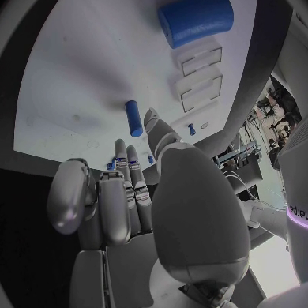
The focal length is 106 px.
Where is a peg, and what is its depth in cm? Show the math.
Position in the image: (134, 118)
Edges: (130, 100), (137, 137)
Span in pixels = √((137 − 130)² + (137 − 100)²) = 38 px
Real span ≈ 4.5 cm
Distance = focal length × real span / span in pixels = 106 × 4.5 / 38 = 12.6 cm
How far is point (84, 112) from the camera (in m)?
0.113
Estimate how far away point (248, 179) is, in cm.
114.0
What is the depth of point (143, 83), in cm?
11.8
